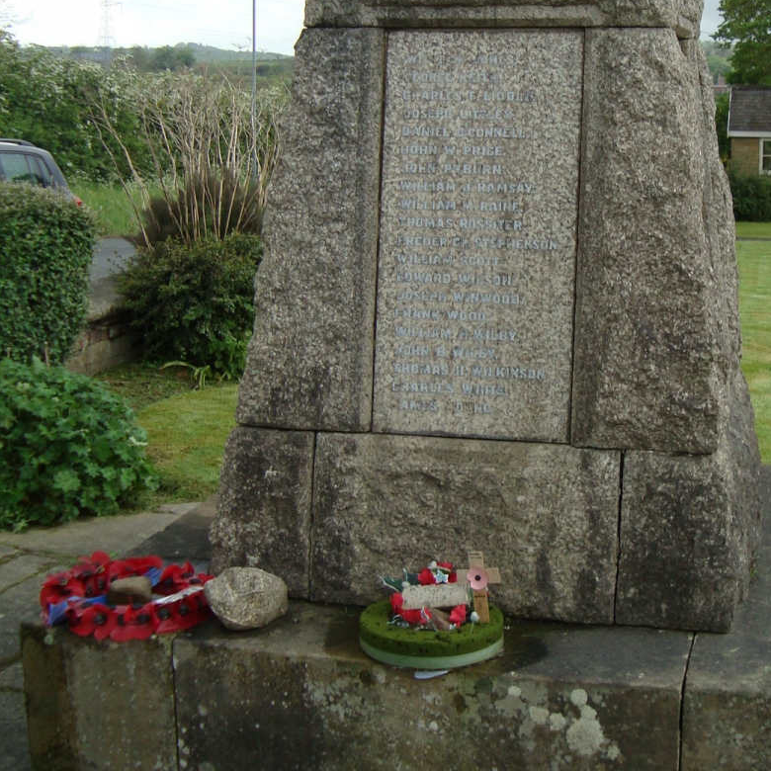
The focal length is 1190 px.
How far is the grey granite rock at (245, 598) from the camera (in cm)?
279.0
